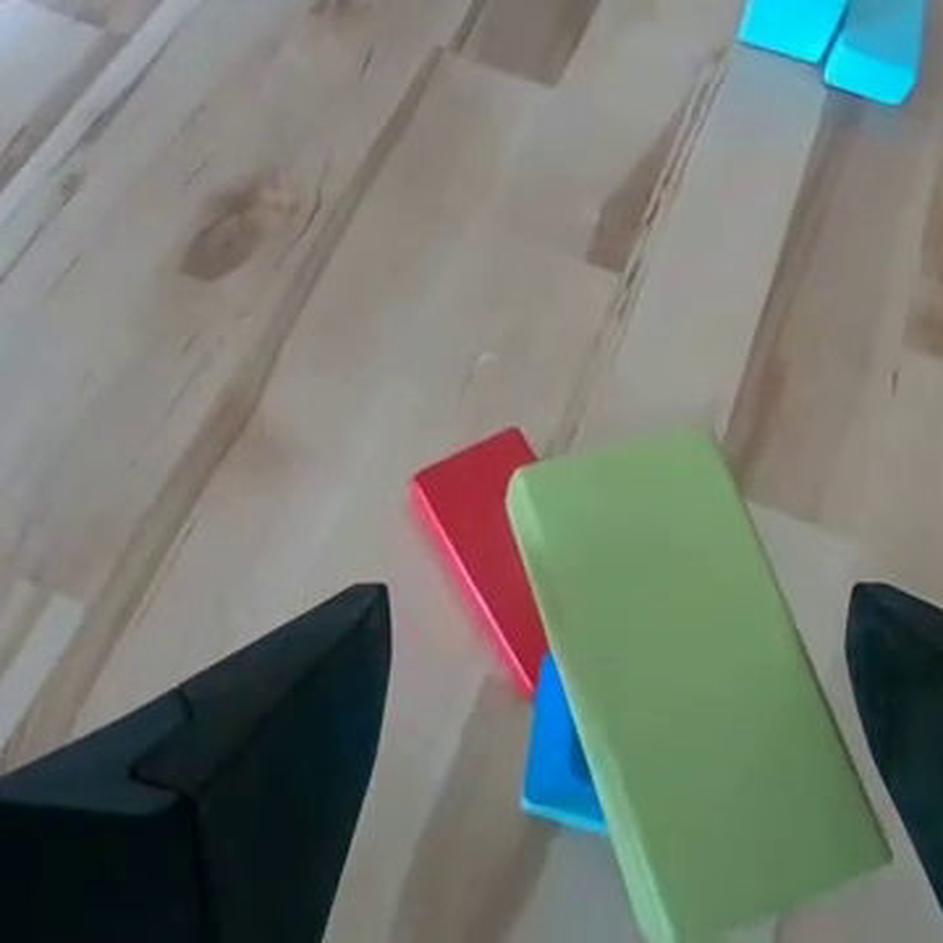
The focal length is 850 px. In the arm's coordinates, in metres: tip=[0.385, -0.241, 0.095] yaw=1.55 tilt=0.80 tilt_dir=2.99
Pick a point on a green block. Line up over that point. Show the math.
Green block: pixel (739, 815)
Spot straight below the gripper: (628, 626)
Offset right in the image ≈ 0.011 m
Offset up in the image ≈ -0.023 m
Image right, in the arm's axes = (cos(yaw), sin(yaw)) = (cos(1.55), sin(1.55)) = (0.021, 1.000)
Image up, in the arm's axes = (-sin(yaw), cos(yaw)) = (-1.000, 0.021)
Move = offset right · image right + offset up · image up = 0.011 · (0.021, 1.000) + (-0.023) · (-1.000, 0.021) = (0.023, 0.011) m
New position = tip + move = (0.385, -0.241) + (0.023, 0.011) = (0.408, -0.230) m
Distance to move = √(0.023² + 0.011²) = 0.025 m
Lined up to begin with (within 0.02 m)? 0.025 ≥ 0.02, so no
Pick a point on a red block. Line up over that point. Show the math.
Red block: pixel (459, 485)
Spot straight below the gripper: (628, 626)
Offset right in the image ≈ -0.021 m
Offset up in the image ≈ 0.059 m
Image right, in the arm's axes = (cos(yaw), sin(yaw)) = (cos(1.55), sin(1.55)) = (0.021, 1.000)
Image up, in the arm's axes = (-sin(yaw), cos(yaw)) = (-1.000, 0.021)
Move = offset right · image right + offset up · image up = -0.021 · (0.021, 1.000) + 0.059 · (-1.000, 0.021) = (-0.059, -0.020) m
New position = tip + move = (0.385, -0.241) + (-0.059, -0.020) = (0.326, -0.261) m
Distance to move = √((-0.059)² + (-0.020)²) = 0.062 m
Lined up to begin with (within 0.02 m)? 0.062 ≥ 0.02, so no
